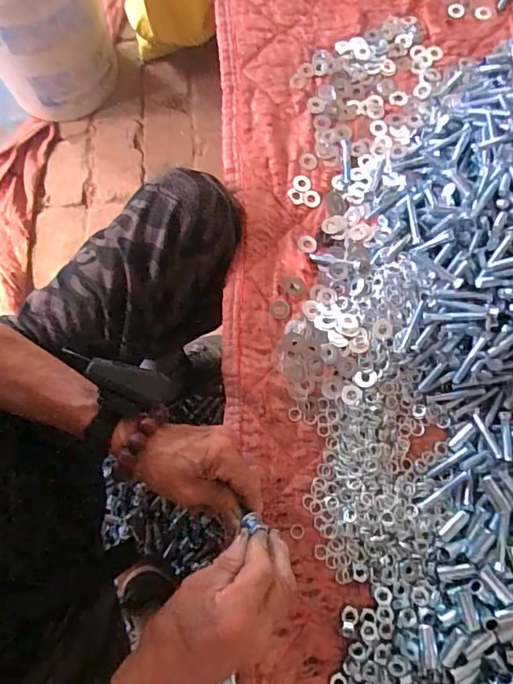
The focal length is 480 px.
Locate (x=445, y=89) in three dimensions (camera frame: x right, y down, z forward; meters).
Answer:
(0.222, -0.300, 0.589)

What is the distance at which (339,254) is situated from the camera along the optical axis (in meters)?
0.549

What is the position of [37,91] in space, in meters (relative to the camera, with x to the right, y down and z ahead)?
(-0.420, -0.478, 0.899)

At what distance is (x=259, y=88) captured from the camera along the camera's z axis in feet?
1.921

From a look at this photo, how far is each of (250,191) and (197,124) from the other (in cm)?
59.2

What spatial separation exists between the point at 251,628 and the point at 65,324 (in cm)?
33.7

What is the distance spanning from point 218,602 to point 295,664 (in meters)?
0.176

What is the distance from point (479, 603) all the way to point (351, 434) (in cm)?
18.5

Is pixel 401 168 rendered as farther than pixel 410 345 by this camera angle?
Yes

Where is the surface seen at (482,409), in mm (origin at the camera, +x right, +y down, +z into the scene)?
(229, 69, 509)

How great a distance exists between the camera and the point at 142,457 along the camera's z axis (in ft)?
1.347

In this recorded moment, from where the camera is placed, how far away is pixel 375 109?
59.5 centimetres

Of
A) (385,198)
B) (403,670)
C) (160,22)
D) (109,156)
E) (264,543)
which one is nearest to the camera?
(264,543)

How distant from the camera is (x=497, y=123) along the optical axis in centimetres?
54.1

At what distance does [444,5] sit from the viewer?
24.61 inches

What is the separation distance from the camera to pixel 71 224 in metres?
0.994

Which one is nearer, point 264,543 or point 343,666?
point 264,543

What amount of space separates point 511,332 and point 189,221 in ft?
1.108

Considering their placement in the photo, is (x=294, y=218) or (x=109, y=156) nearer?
(x=294, y=218)

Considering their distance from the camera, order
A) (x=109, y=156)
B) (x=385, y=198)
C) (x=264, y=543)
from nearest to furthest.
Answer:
(x=264, y=543) < (x=385, y=198) < (x=109, y=156)

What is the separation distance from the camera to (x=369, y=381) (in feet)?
1.675

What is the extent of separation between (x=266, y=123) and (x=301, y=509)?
43.7cm

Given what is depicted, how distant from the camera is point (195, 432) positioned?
0.435 metres
